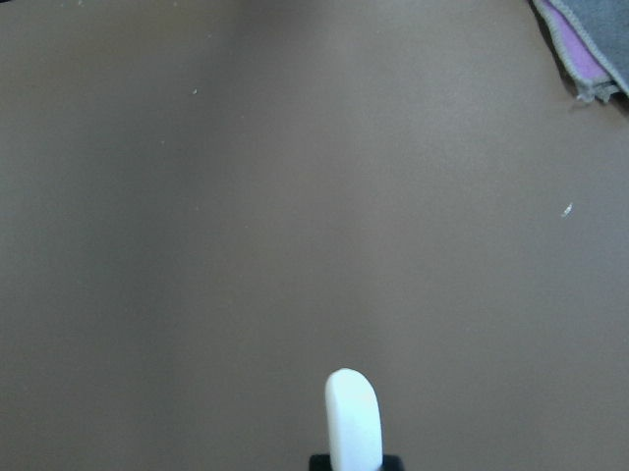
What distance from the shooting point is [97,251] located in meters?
0.307

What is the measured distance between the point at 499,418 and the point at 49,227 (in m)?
0.314

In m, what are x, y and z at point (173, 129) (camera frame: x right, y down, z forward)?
(-0.103, -0.076, 0.329)

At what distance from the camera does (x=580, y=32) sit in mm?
307

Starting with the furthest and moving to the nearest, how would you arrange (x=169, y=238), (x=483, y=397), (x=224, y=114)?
(x=224, y=114) → (x=169, y=238) → (x=483, y=397)

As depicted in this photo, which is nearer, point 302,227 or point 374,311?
point 374,311

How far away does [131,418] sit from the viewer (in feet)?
0.896

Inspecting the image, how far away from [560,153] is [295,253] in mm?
182

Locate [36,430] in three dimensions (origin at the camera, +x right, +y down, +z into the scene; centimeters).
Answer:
(-17.1, 12.1, 27.7)

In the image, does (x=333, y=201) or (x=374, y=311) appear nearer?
(x=374, y=311)

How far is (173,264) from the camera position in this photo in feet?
0.981

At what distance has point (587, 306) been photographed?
0.263 m

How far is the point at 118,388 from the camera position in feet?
0.916

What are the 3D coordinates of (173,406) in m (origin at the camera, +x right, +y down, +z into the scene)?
(-0.085, 0.104, 0.272)

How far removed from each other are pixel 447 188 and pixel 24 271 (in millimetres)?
290

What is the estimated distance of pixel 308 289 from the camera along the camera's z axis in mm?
284

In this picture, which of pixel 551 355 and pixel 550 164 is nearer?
pixel 551 355

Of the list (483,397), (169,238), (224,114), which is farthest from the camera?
(224,114)

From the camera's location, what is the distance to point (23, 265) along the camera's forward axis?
311 mm

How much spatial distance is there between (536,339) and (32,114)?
38.5 cm

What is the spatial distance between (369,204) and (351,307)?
0.224 ft

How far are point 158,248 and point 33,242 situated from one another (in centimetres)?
9.2

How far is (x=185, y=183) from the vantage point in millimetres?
315
